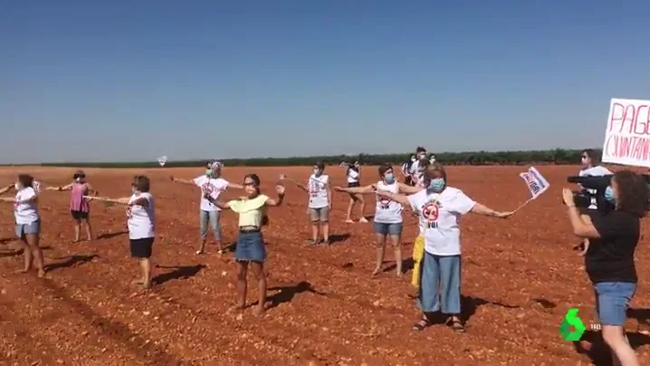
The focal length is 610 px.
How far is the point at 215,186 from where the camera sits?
1174cm

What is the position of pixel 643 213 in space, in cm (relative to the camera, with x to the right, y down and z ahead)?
(276, 26, 529)

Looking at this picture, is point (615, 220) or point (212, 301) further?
point (212, 301)

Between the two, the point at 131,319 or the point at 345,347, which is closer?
the point at 345,347

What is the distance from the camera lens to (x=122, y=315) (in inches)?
335

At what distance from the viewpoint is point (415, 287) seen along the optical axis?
889 centimetres

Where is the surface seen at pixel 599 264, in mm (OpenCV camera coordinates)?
(2432, 725, 5387)

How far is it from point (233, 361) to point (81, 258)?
24.2 feet

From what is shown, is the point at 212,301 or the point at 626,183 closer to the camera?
the point at 626,183

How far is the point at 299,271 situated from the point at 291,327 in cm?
332

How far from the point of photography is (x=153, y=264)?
480 inches

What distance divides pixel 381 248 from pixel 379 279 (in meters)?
0.52

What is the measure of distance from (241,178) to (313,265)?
1339 inches

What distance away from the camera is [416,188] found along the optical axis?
8.91m

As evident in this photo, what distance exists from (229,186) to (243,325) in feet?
13.7

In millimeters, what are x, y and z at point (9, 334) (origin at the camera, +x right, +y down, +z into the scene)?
(-4006, 1925, 7727)

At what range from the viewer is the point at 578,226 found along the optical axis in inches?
207

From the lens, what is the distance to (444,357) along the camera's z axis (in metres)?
6.55

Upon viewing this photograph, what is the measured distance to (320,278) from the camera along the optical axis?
413 inches

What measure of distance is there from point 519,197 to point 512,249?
14284 millimetres

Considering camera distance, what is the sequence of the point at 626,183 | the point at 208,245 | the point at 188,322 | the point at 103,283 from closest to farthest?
the point at 626,183, the point at 188,322, the point at 103,283, the point at 208,245

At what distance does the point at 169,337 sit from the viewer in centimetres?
752

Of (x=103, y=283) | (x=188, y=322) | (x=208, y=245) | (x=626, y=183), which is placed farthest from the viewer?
(x=208, y=245)
